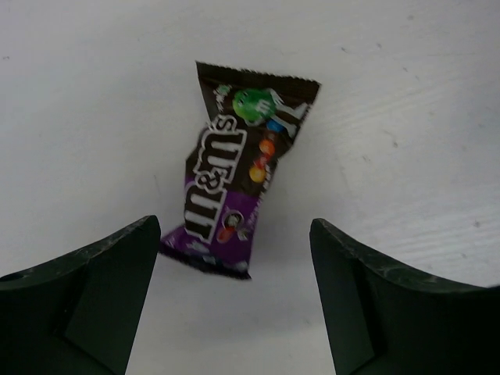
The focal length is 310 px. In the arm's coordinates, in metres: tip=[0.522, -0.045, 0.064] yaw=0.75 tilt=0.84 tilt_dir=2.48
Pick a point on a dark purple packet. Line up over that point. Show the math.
Dark purple packet: at (238, 167)
Going straight down, the gripper lands at: (239, 219)
Error right in the image ~ -0.001 m
Error up in the image ~ 0.028 m
Image right, in the arm's axes = (cos(yaw), sin(yaw)) = (cos(0.75), sin(0.75)) = (0.732, 0.682)
Image up, in the arm's axes = (-sin(yaw), cos(yaw)) = (-0.682, 0.732)
Move = error right * image right + error up * image up = -0.001 * (0.732, 0.682) + 0.028 * (-0.682, 0.732) = (-0.020, 0.020) m
Target = tip + move = (0.522, -0.045) + (-0.020, 0.020) = (0.502, -0.025) m
Distance to move = sqrt((-0.020)**2 + 0.020**2) = 0.028 m
Lined up already (within 0.02 m)? 0.028 >= 0.02, so no
